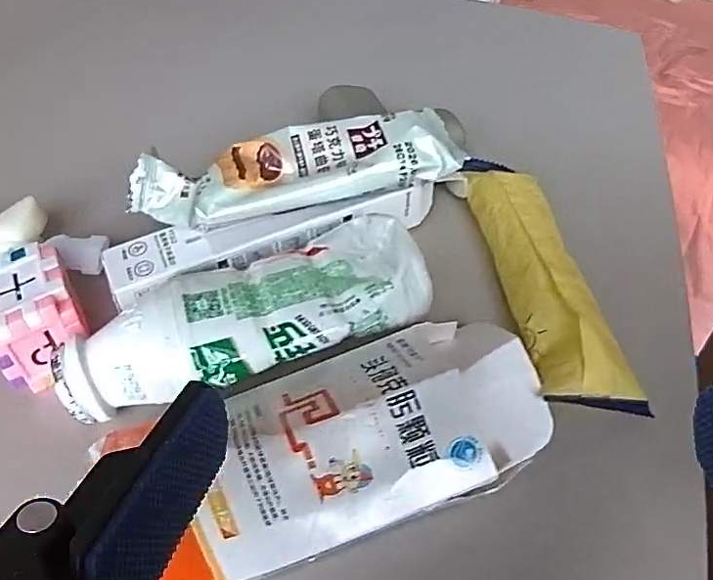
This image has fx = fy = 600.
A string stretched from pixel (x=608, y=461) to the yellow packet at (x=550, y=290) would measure 0.070 m.
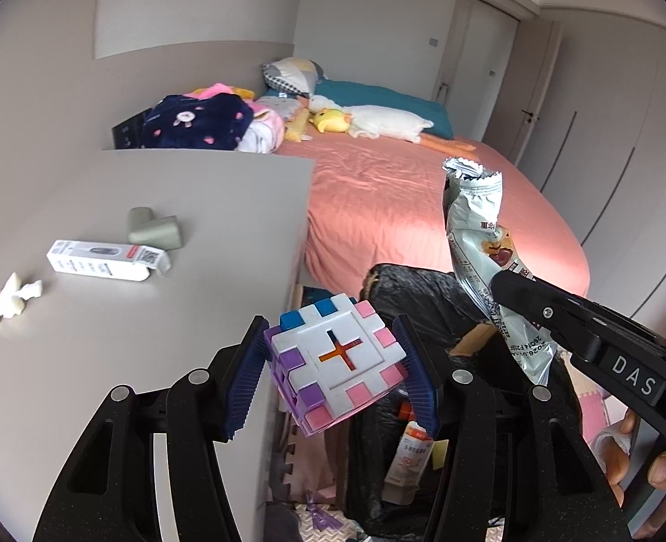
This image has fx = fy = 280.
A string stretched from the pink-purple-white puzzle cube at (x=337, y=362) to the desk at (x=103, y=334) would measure 0.226 m.
